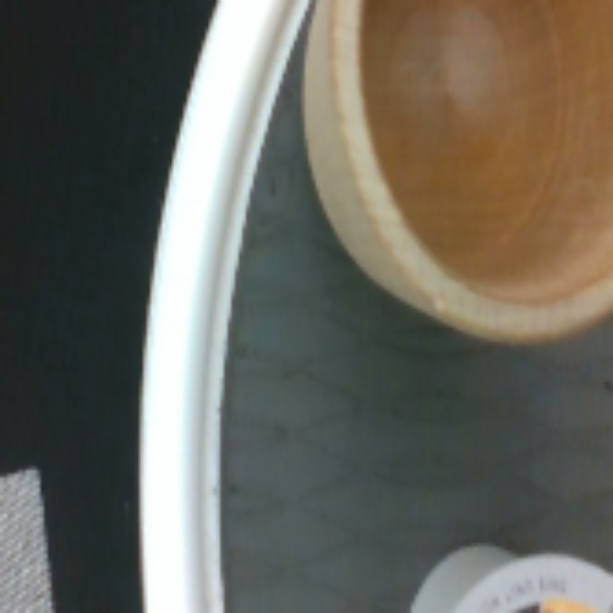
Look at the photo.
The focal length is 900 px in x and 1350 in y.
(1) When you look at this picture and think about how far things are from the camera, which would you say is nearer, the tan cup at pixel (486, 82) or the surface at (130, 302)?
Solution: The tan cup at pixel (486, 82).
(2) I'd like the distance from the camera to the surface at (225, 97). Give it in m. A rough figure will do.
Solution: 0.19 metres.
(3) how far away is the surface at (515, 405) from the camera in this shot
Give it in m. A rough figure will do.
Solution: 0.20 metres.
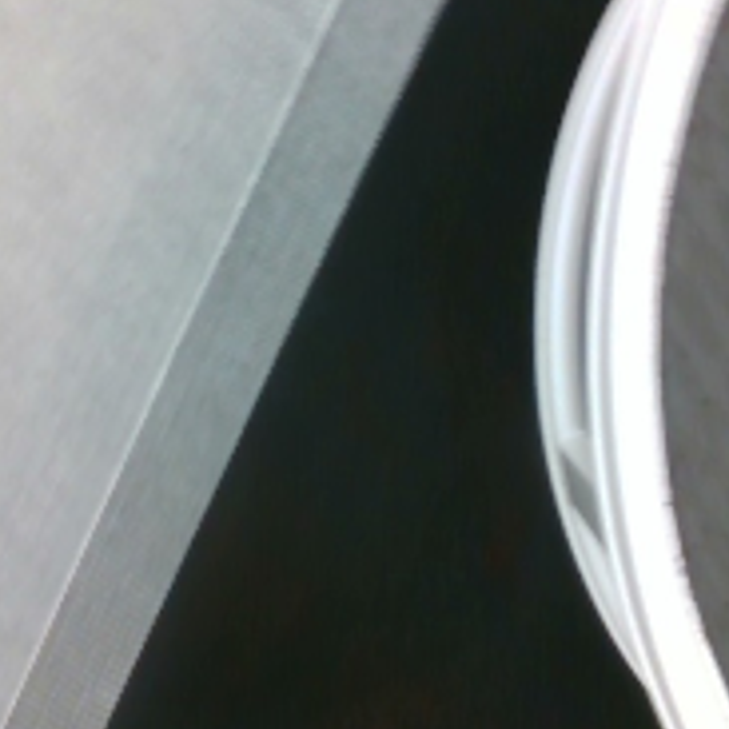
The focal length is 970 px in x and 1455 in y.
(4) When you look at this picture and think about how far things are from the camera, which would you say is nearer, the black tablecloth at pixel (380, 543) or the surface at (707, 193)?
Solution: The surface at (707, 193).
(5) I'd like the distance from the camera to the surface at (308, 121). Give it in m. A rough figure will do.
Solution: 0.48 metres.
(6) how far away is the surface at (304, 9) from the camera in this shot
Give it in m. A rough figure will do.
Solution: 0.48 metres.
